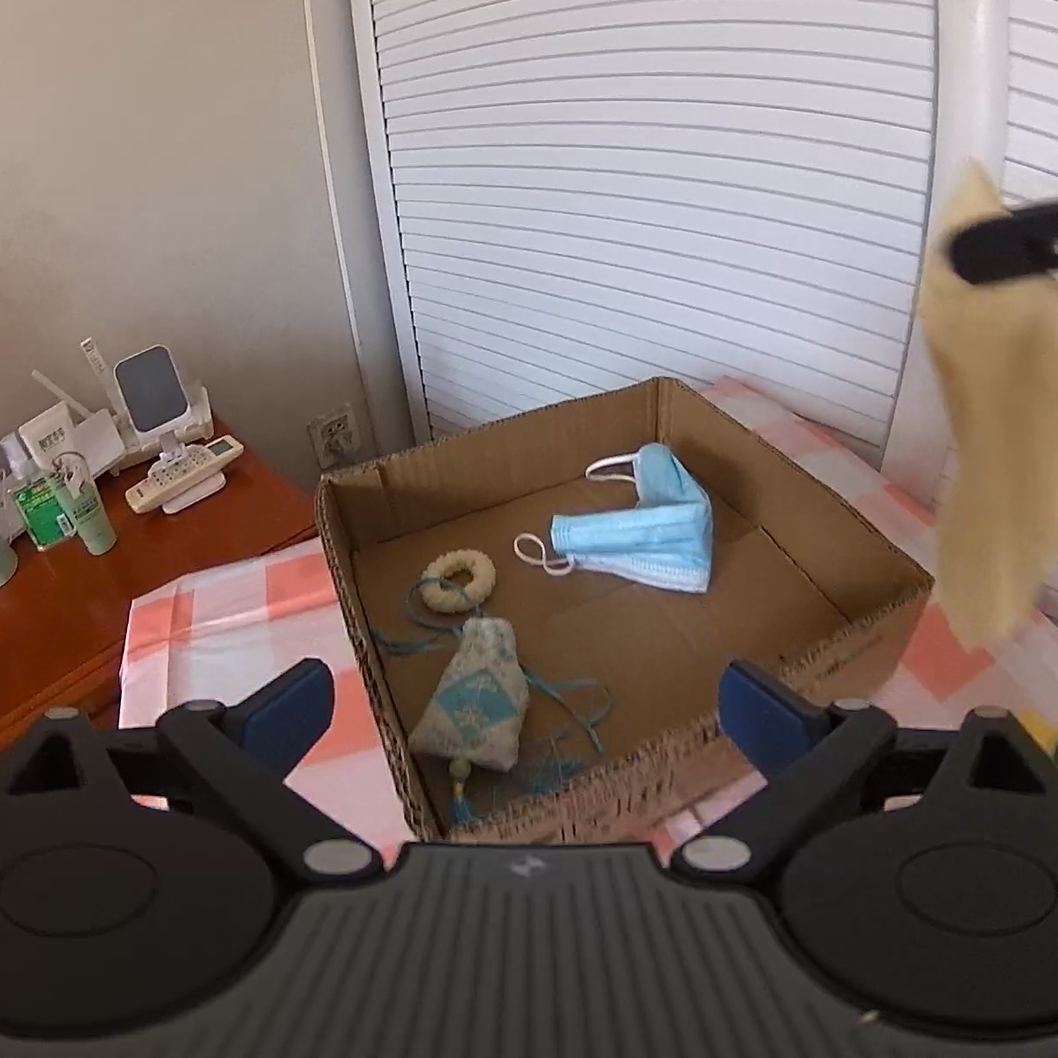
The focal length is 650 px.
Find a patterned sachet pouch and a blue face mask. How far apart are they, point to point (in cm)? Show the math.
Patterned sachet pouch: at (479, 700), depth: about 28.4 cm
Blue face mask: at (647, 532), depth: about 33.5 cm
Difference across the image: about 11.3 cm
Depth difference = 33.5 - 28.4 = 5.1 cm
Straight-line distance = sqrt(difference across the image^2 + depth difference^2) = sqrt(11.3^2 + 5.1^2) = 12.4 cm
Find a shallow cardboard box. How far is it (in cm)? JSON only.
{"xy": [872, 618], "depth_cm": 24.7}
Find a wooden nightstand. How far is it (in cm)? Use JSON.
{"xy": [60, 618], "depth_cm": 46.9}
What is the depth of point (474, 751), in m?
0.268
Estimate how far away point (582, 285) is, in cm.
67.6
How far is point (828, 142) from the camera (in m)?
0.401
